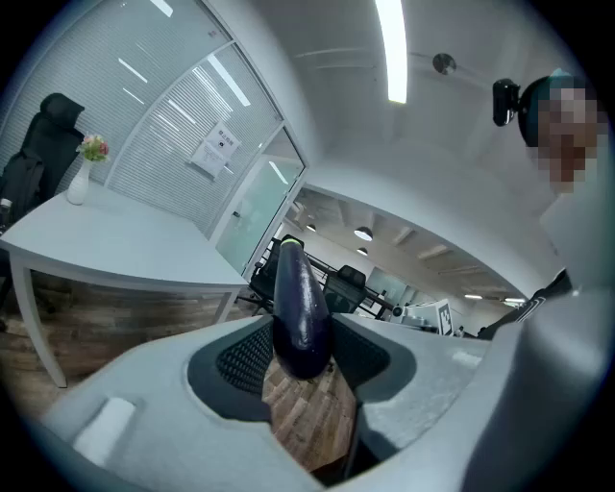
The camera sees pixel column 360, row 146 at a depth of 2.46 m.
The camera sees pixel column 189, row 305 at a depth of 1.26 m.
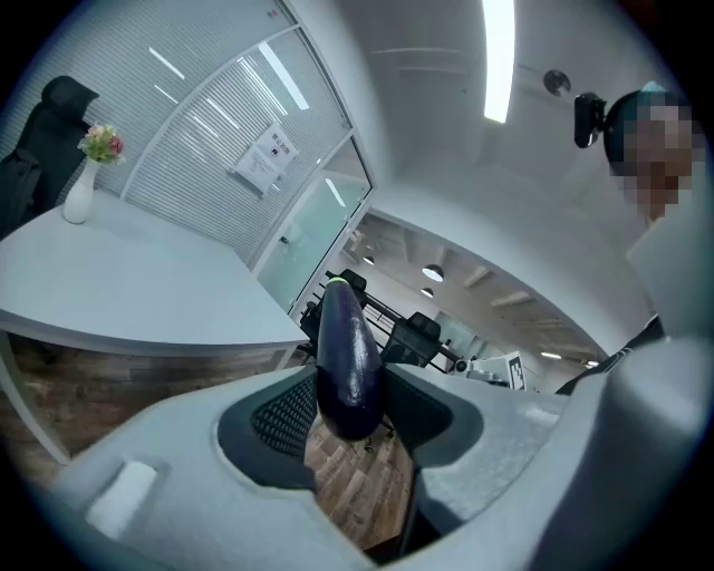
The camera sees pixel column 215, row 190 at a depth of 0.87 m.
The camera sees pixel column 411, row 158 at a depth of 2.48 m.
